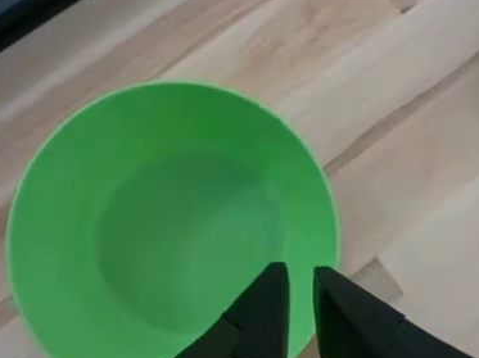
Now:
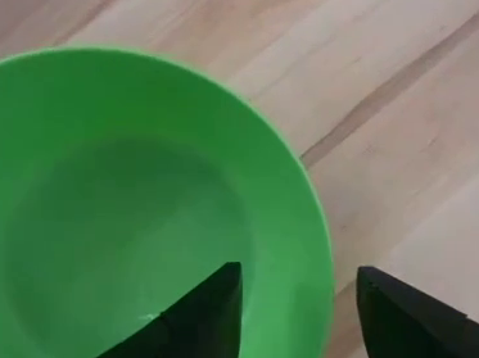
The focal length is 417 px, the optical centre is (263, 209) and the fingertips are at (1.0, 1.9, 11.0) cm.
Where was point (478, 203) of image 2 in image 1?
[464, 211]
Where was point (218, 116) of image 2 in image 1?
[263, 133]
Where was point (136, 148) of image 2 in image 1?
[200, 157]
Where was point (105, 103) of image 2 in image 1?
[183, 122]
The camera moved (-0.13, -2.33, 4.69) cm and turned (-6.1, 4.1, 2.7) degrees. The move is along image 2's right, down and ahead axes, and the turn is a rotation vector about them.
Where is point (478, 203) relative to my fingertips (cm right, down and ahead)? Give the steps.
Match in image 1: (464, 211)
Lens distortion: small
Corrected for the turn = (464, 211) rotated by (6.1, -4.1, -2.7) degrees = (428, 159)
Parallax in x = 428 - 478 = -50 px
Pixels from centre = 428 - 263 = 165 px
Depth = (focal length · move right - pixels from centre · move ahead) / parallax = (417 · (-0.13) - 165 · 4.69) / (-50) = (-54.21 - 773.85) / (-50) = -828.06 / (-50) = 16.6 cm
Right of the camera = (x - centre x) · depth / focal length = (478 - 263) · 16.6 / 417 = 8.6 cm
Down from the camera = (y - centre y) · depth / focal length = (203 - 209) · 16.6 / 417 = -0.2 cm
Offset = (right, down, depth) - fingertips = (8.6, -0.2, 16.6) - (1.0, 1.9, 11.0) = (7.6, -2.1, 5.6) cm
Between the fingers? no
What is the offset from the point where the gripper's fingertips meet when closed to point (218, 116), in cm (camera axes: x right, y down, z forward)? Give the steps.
Match in image 1: (263, 133)
Lens distortion: small
Corrected for the turn = (263, 133) rotated by (6.1, -4.1, -2.7) degrees = (228, 87)
Parallax in y = 87 - 116 = -29 px
Pixels from centre = 87 - 209 = -122 px
Depth = (focal length · move down - pixels from centre · move ahead) / parallax = (417 · (-2.33) - (-122) · 4.69) / (-29) = (-971.61 - (-572.18)) / (-29) = -399.43 / (-29) = 13.8 cm
Right of the camera = (x - centre x) · depth / focal length = (218 - 263) · 13.8 / 417 = -1.5 cm
Down from the camera = (y - centre y) · depth / focal length = (116 - 209) · 13.8 / 417 = -3.1 cm
Offset = (right, down, depth) - fingertips = (-1.5, -3.1, 13.8) - (1.0, 1.9, 11.0) = (-2.5, -5.0, 2.8) cm
Between the fingers? no
